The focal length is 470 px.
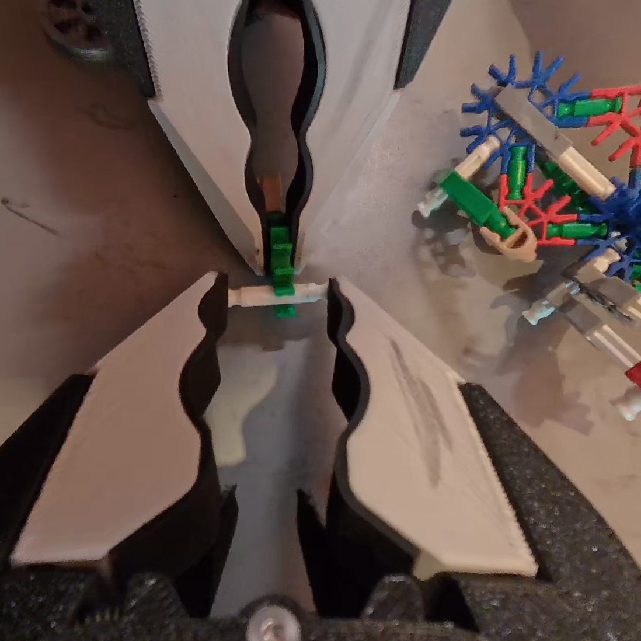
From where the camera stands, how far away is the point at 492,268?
18.1 cm

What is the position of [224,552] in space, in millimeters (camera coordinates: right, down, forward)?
(-29, 70, 136)

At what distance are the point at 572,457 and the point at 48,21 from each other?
0.243 meters

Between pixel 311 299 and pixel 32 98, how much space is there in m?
0.128

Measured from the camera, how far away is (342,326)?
0.393 ft

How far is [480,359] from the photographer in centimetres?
16.9

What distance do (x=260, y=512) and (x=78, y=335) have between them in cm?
8.1

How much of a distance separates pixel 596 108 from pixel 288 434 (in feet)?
0.462

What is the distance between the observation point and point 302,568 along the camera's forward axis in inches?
5.47

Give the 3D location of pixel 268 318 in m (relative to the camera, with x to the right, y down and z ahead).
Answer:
(-0.019, 0.000, 0.159)

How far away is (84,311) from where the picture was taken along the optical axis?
0.148 metres

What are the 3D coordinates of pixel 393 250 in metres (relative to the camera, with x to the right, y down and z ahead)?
(0.025, -0.025, 0.175)

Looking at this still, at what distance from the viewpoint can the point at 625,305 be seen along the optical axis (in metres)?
0.139

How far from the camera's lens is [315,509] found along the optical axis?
144 mm

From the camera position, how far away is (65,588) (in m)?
0.055

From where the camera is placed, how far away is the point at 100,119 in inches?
6.63
